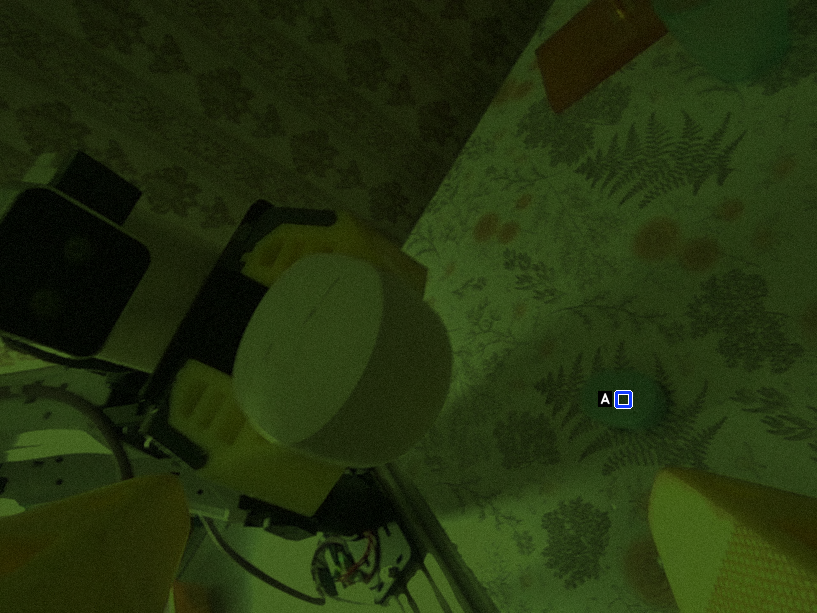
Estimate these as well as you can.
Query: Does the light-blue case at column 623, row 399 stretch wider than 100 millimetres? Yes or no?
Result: No.
